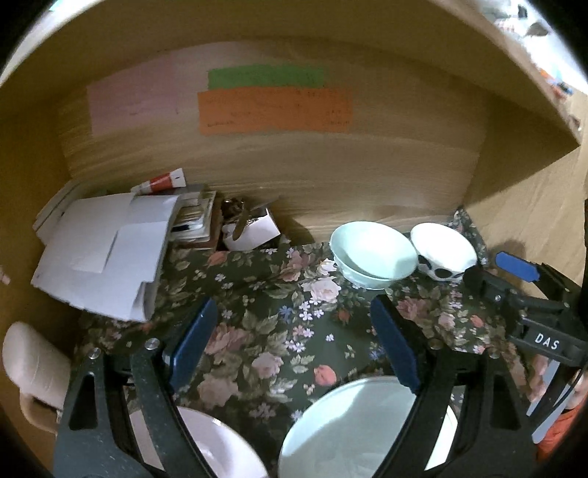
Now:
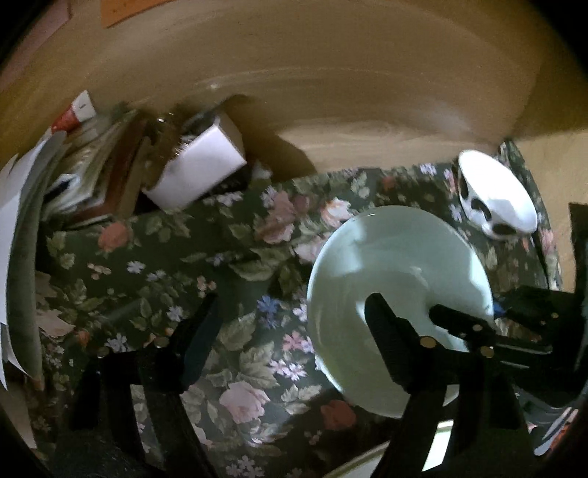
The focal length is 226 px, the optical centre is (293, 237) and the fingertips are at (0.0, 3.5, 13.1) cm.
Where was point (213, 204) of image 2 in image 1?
[263, 252]
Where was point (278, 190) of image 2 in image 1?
[294, 249]
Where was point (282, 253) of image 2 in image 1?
[293, 286]
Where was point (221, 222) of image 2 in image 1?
[267, 262]
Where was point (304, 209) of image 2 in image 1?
[307, 263]
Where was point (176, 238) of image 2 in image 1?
[244, 266]
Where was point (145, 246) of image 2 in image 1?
[229, 267]
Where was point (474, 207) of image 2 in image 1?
[420, 262]
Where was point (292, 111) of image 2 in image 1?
[303, 206]
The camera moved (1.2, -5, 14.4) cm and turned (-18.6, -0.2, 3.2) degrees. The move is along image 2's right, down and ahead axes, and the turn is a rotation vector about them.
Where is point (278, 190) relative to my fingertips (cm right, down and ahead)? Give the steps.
In image 1: (294, 249)
Lens distortion: too large to triangulate
Depth by eye ≈ 16.3 cm
Right of the camera = (x - centre x) * depth / focal length = (278 - 293) * 16.3 / 226 = -1.1 cm
Down from the camera = (y - centre y) * depth / focal length = (190 - 237) * 16.3 / 226 = -3.4 cm
Offset = (right, down, depth) - fingertips = (-1.1, -3.4, 16.3) - (0.0, 3.5, 13.1) = (-1.1, -6.9, 3.2) cm
Between the fingers? no
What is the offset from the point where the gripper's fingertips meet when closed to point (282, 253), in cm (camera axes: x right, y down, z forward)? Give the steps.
In image 1: (293, 286)
Lens distortion: small
With the camera's turn undone = (293, 286) rotated by (18.6, 0.2, -3.2) degrees = (294, 212)
Disparity in y = 212 - 253 = -41 px
Pixels from centre = 212 - 237 = -25 px
Depth = (focal length * move down - pixels from centre * move ahead) / disparity = (226 * (-5) - (-25) * 14.4) / (-41) = (-1130 - (-360)) / (-41) = -770 / (-41) = 18.8 cm
Right of the camera = (x - centre x) * depth / focal length = (282 - 293) * 18.8 / 226 = -0.9 cm
Down from the camera = (y - centre y) * depth / focal length = (253 - 237) * 18.8 / 226 = 1.3 cm
Offset = (right, down, depth) - fingertips = (-0.9, 1.3, 18.8) - (0.0, 3.5, 13.1) = (-0.9, -2.2, 5.7) cm
Between the fingers? no
